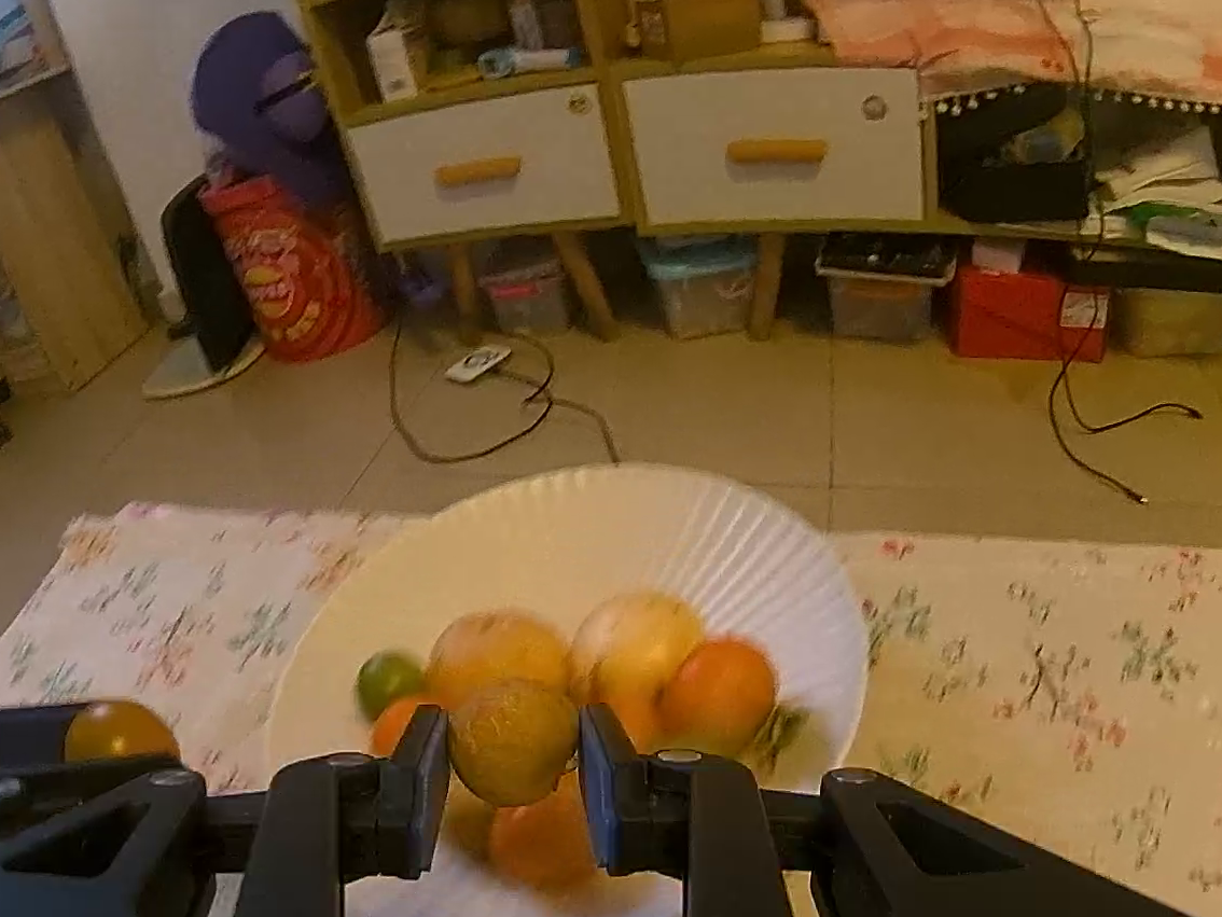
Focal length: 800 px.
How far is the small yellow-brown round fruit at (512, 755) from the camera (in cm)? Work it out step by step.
Actual span ≈ 2.3 cm
Opposite edges: (512, 679), (512, 807)
Apparent span = 807 − 679 = 128 px
Distance = focal length × actual span / apparent span = 800 × 2.3 / 128 = 14.4 cm
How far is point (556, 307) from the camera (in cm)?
116.2
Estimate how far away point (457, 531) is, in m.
0.341
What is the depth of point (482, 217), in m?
1.037
